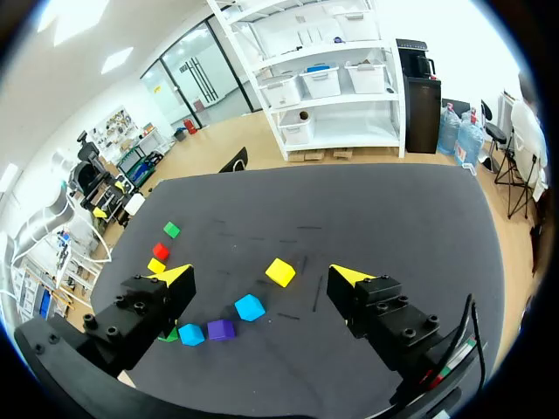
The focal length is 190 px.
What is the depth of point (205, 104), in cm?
374.9
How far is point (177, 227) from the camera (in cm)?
48.4
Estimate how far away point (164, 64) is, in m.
2.914
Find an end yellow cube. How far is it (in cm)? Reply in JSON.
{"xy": [279, 271], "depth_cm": 25.8}
